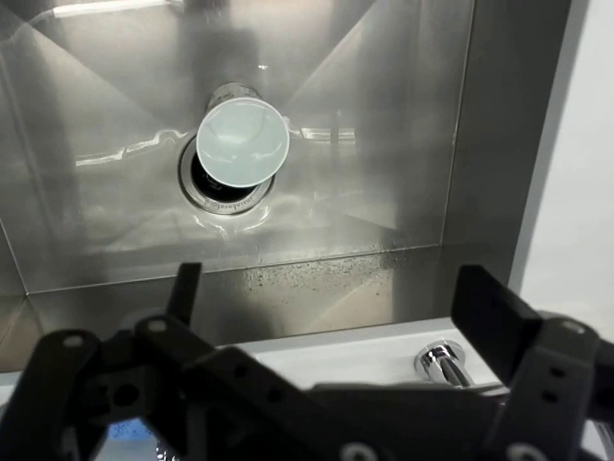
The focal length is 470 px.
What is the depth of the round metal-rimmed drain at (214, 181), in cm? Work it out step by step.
True size ≈ 10.8 cm
Edge pixels: (180, 163), (257, 204)
Size in pixels = √((257 − 180)² + (204 − 163)²) = 87 px
Depth = focal length × true size / size in pixels = 470 × 10.8 / 87 = 58.3 cm
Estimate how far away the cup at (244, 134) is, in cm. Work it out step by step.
True size ≈ 8.6 cm
Edge pixels: (221, 182), (262, 100)
Size in pixels = √((262 − 221)² + (182 − 100)²) = 92 px
Depth = focal length × true size / size in pixels = 470 × 8.6 / 92 = 43.9 cm
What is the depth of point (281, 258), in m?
0.632
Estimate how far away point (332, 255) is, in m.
0.638
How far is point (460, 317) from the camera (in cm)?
15.7
